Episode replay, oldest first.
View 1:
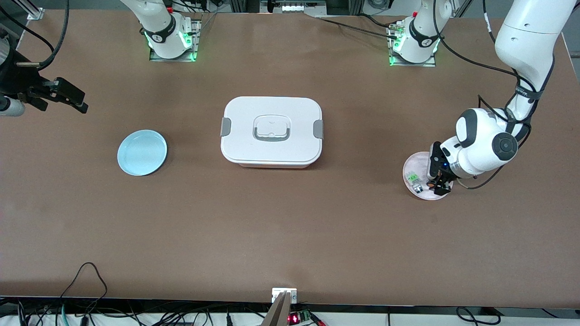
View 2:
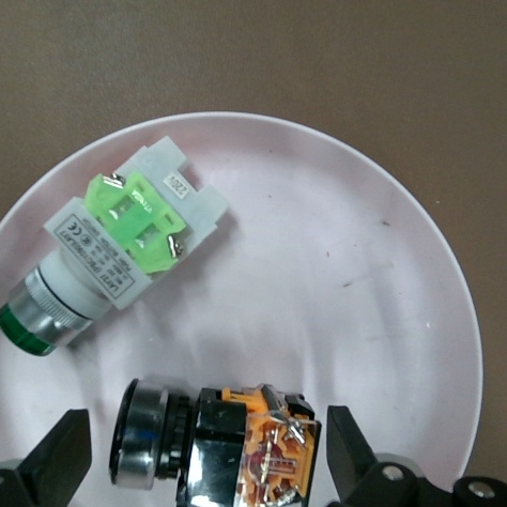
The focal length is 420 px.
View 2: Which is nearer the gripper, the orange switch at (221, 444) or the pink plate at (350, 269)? orange switch
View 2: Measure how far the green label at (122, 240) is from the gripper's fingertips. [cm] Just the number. 8.1
